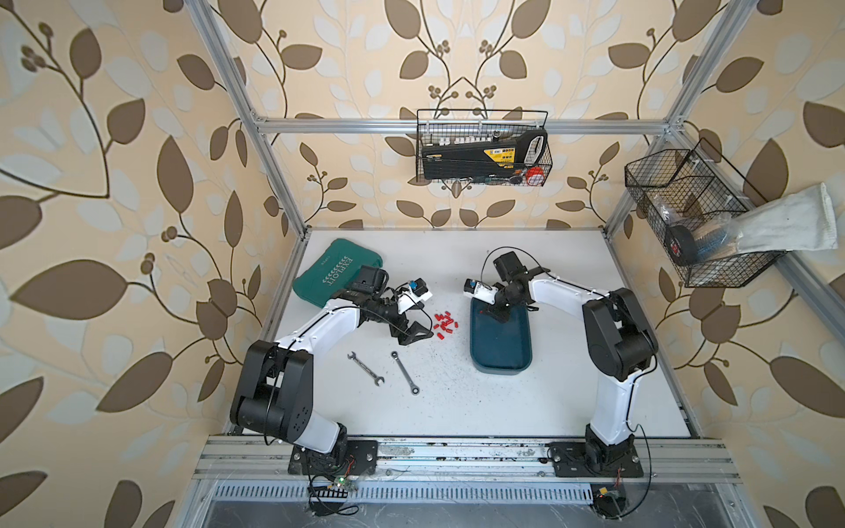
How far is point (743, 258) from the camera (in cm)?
62.3
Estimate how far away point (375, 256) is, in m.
1.091
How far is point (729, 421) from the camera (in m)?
0.763
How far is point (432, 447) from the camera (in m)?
0.779
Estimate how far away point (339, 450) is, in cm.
66.6
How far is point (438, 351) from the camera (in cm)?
93.0
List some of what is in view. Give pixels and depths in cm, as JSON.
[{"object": "black tape roll", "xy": [681, 244], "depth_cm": 67.8}, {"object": "red round tape measure", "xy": [534, 175], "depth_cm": 87.8}, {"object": "aluminium base rail", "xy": [399, 463], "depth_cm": 75.6}, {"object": "black yellow tool case", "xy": [502, 157], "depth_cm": 84.9}]
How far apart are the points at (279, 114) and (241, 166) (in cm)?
18.3
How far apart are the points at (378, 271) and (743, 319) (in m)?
0.838
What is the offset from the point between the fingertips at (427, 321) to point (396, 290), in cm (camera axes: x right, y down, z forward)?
-7.0, -8.8, -8.8
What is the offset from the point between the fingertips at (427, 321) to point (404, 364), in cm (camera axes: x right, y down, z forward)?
-6.5, 13.1, 5.8
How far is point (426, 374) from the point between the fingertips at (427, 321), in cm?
16.0
